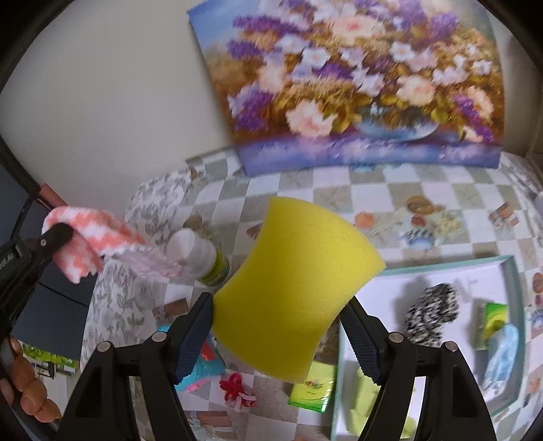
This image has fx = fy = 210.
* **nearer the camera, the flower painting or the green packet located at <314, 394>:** green packet
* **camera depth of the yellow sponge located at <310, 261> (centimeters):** 10.3
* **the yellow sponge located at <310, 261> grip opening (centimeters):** 5.8
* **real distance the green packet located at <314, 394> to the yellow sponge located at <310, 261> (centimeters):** 18.6
